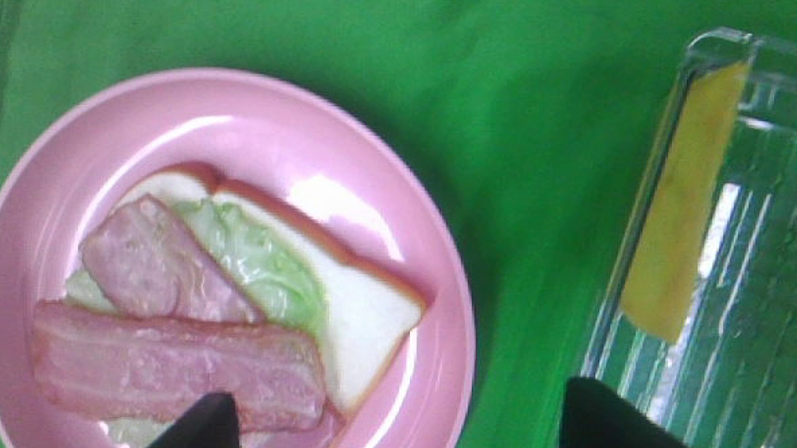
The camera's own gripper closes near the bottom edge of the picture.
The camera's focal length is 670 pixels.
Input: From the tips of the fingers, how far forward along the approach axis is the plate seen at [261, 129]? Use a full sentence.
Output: To be level with the plate seen at [261, 129], the gripper must still advance 0.184 m.
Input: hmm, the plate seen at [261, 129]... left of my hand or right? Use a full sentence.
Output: In the photo, the plate seen at [261, 129] is found to the left of the gripper.
